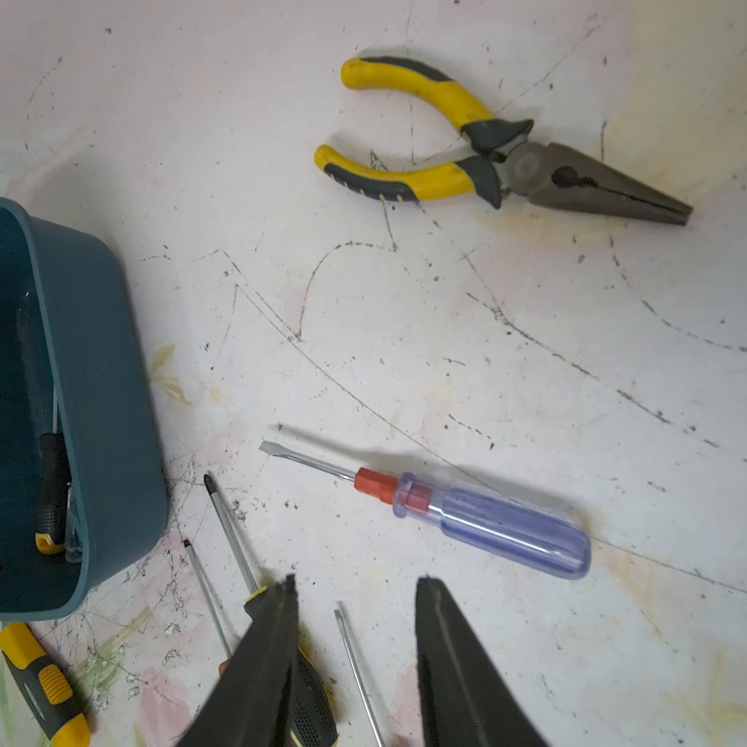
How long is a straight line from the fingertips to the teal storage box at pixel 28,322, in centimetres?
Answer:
39.3
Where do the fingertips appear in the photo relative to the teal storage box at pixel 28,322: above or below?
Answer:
below
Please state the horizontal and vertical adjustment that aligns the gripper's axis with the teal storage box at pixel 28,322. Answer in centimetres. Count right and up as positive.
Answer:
-28.1, -4.2
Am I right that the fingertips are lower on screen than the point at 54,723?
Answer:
no
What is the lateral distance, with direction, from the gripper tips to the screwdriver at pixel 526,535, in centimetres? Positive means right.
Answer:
+7.0
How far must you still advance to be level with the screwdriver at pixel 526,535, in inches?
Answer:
2.4
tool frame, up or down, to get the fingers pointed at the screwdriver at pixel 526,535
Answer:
down
